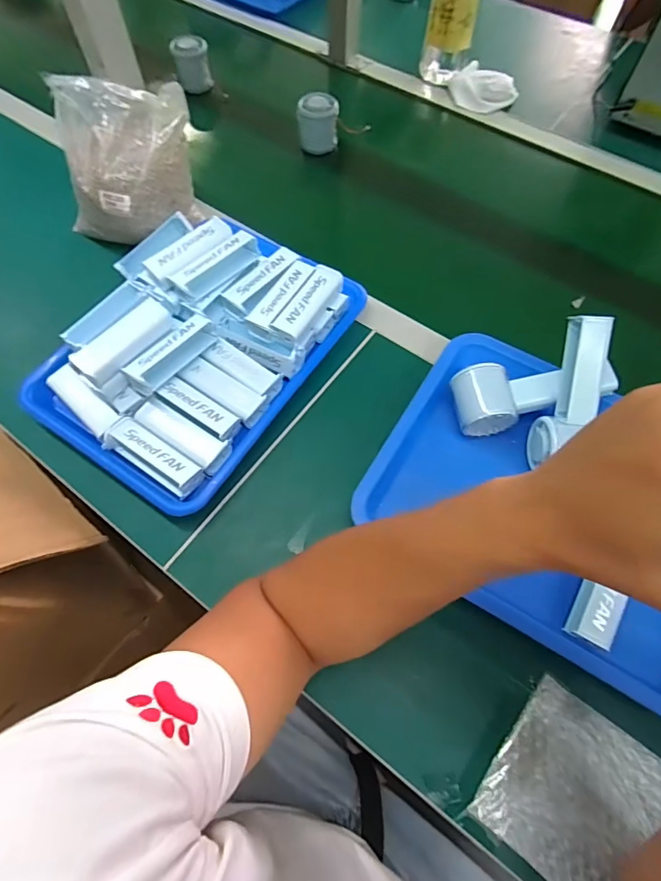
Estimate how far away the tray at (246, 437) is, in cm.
49.9
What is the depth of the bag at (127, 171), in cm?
54.5
